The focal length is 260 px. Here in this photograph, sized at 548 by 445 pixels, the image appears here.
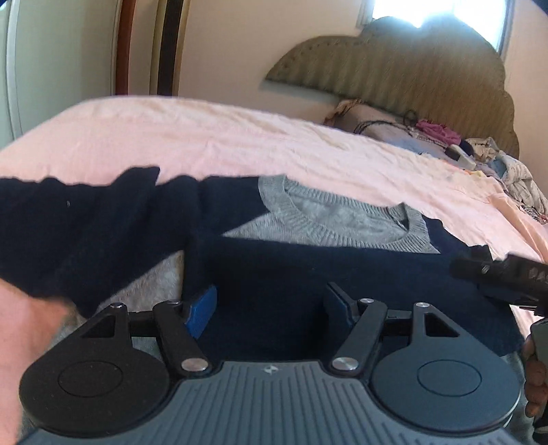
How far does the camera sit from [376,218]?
0.853 feet

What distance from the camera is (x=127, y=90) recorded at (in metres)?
1.018

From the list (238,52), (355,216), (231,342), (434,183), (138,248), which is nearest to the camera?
(231,342)

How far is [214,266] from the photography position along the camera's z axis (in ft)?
0.500

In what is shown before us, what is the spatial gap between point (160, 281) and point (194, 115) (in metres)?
0.350

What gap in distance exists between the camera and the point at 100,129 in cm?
30.4

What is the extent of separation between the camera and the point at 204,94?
108.5 cm

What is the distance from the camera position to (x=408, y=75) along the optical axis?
1.004m

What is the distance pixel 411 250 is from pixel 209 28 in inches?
47.29

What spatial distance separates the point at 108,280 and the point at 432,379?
0.157m

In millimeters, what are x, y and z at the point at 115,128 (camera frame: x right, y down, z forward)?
(-230, -148, 312)

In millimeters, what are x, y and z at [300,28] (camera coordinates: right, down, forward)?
(140, -908, 905)

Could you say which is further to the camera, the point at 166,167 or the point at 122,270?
the point at 166,167

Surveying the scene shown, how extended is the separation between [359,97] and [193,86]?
2.664 feet

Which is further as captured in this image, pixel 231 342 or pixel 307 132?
pixel 307 132

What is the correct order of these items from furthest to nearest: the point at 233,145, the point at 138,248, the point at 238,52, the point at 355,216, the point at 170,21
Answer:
the point at 238,52 > the point at 170,21 > the point at 233,145 > the point at 355,216 > the point at 138,248

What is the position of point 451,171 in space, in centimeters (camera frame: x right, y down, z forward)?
(44.5, -13.9, 50.1)

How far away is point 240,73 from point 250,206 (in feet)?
3.543

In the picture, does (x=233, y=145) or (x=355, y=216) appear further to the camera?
(x=233, y=145)

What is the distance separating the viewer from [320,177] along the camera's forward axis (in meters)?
0.305

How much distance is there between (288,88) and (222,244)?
1.154 metres

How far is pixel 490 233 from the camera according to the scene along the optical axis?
0.989 ft

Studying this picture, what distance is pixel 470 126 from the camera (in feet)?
3.770
